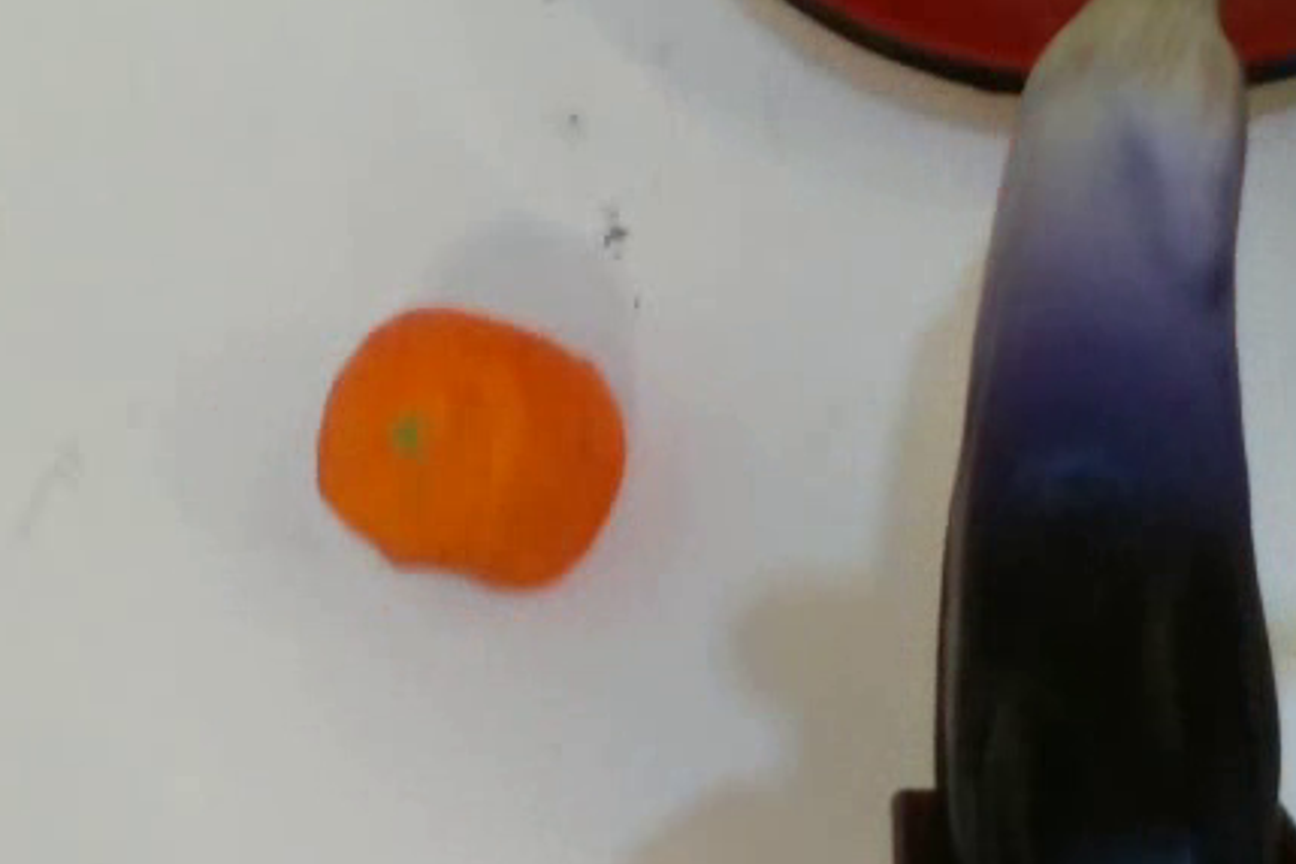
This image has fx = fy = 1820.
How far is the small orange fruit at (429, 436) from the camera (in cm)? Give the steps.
Actual size ≈ 6.7 cm
Edge pixels: (323, 412), (620, 481)
Size in pixels = √((620 − 323)² + (481 − 412)²) = 305 px
Depth = focal length × actual size ÷ size in pixels = 1820 × 6.7 ÷ 305 = 40.0 cm
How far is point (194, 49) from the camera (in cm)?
46.4
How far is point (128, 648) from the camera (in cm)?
45.1
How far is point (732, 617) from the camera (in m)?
0.411
